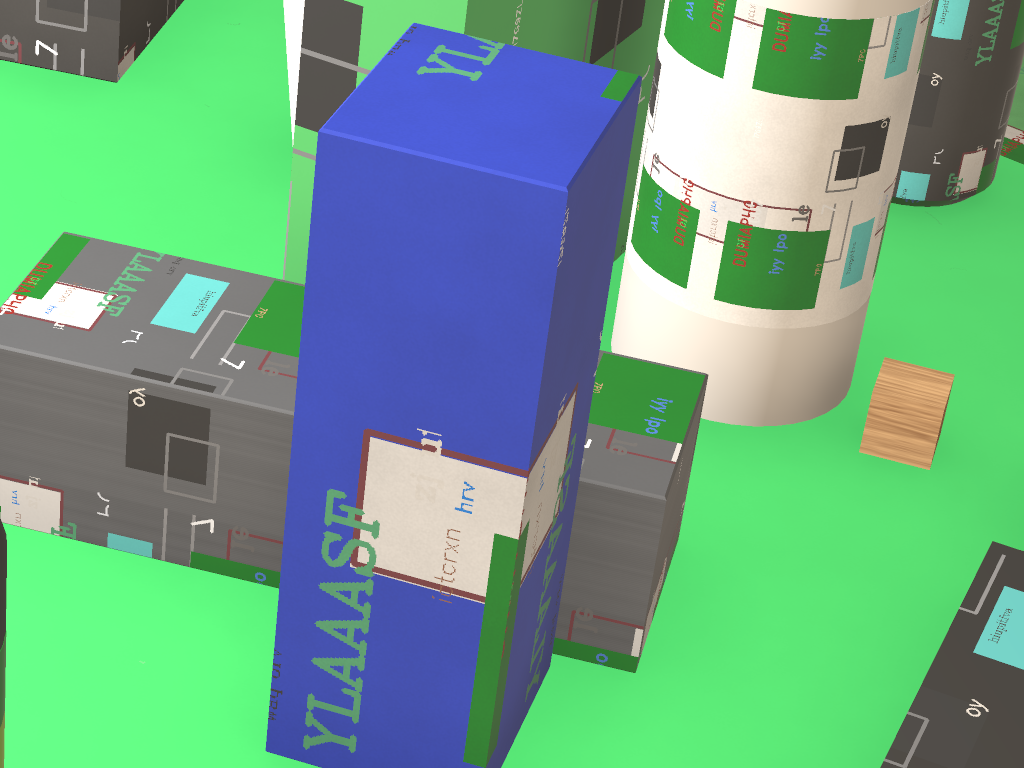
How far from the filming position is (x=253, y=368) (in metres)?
0.781

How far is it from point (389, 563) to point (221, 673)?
0.097m

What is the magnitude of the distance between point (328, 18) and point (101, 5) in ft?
0.893

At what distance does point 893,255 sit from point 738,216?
0.583 feet

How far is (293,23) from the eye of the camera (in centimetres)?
100.1

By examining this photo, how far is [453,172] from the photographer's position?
62.4 centimetres

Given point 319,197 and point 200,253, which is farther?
point 200,253

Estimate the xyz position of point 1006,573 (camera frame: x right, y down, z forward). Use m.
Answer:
(0.154, 0.059, 0.812)

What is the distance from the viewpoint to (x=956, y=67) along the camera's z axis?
1026 millimetres

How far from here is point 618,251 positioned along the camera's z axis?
0.996 metres

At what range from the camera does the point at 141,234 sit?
0.972 m

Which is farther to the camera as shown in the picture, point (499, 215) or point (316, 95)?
point (316, 95)

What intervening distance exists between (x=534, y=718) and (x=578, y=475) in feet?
0.246

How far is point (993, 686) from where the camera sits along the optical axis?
30.02 inches

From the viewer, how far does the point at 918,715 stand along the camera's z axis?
2.450 feet

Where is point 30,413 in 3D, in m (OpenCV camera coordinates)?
(-0.145, 0.009, 0.785)
